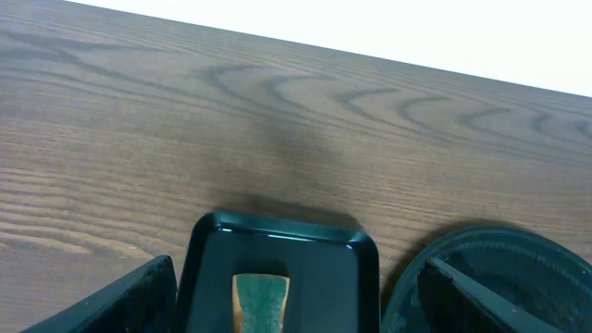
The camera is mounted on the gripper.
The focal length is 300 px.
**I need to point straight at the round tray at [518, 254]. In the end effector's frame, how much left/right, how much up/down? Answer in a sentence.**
The alignment correction needed for the round tray at [518, 254] in the gripper's own frame is 27.5cm to the right and 19.0cm down.

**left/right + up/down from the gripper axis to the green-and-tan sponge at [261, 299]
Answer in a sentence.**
To line the gripper up with the green-and-tan sponge at [261, 299] in its own frame, it should move 3.4cm to the left and 16.0cm down.

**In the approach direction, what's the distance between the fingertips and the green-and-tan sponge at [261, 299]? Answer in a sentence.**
Projected onto the approach axis, the distance from the fingertips to the green-and-tan sponge at [261, 299] comes to 12.5cm.

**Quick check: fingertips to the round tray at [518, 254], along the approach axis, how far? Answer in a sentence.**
The forward offset of the round tray at [518, 254] from the gripper's fingertips along the gripper's axis is 21.6cm.

